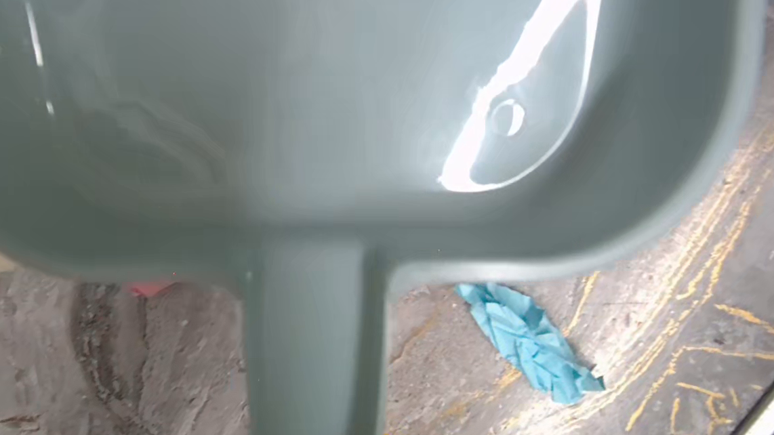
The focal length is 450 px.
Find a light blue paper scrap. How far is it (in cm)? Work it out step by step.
Pixel: (512, 318)
Edge pixels: (505, 358), (549, 321)
Span in the image = √((549 - 505)² + (358 - 321)²) = 57 px
Actual span ≈ 3.2 cm
Depth = focal length × actual span / span in the image = 450 × 3.2 / 57 = 25.3 cm
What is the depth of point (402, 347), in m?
0.285
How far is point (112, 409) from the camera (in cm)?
36.9
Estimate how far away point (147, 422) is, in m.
0.358
